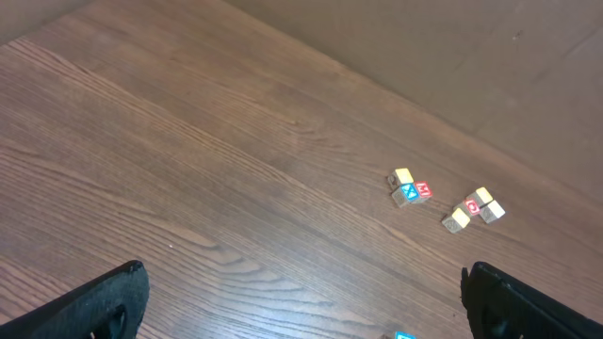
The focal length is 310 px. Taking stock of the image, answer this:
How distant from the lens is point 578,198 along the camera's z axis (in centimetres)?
76.3

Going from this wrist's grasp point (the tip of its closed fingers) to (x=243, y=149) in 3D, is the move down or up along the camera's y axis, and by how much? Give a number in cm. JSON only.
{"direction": "up", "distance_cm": 6.9}

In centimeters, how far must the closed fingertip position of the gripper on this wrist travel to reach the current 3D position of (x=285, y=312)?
34.7

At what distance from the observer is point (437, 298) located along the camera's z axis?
48.8 centimetres

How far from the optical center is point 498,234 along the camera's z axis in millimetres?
608

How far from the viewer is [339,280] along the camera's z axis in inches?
17.79

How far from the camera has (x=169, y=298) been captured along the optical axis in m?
0.370

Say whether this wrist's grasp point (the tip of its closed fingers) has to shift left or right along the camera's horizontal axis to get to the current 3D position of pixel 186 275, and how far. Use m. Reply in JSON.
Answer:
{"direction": "left", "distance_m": 0.149}

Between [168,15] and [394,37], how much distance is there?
1.602 ft

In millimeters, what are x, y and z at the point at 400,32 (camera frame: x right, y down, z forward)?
(213, -300, 662)

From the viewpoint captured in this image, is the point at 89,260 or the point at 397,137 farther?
the point at 397,137

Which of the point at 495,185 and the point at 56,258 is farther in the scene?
the point at 495,185

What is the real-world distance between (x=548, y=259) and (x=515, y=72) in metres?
0.389

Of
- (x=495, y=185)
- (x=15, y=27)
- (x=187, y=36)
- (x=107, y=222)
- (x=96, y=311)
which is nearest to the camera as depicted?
(x=96, y=311)

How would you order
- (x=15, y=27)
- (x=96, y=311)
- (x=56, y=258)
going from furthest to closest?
(x=15, y=27)
(x=56, y=258)
(x=96, y=311)

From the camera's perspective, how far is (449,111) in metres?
0.747

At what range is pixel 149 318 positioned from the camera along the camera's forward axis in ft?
1.159

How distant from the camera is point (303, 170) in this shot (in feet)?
1.763

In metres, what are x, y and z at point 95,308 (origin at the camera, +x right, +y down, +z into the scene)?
(-0.049, 0.033, 0.072)

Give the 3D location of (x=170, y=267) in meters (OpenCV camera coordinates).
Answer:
(-0.170, 0.125, 0.389)

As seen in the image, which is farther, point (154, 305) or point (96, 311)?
point (154, 305)

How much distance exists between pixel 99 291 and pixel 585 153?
94.9 cm

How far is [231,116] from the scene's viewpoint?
55.1cm

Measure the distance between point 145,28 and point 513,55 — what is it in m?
0.738

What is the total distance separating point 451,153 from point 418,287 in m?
0.343

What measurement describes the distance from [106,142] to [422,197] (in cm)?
52.5

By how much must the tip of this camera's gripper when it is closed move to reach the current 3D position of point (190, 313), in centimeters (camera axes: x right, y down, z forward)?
(-13.5, 14.0, 27.5)
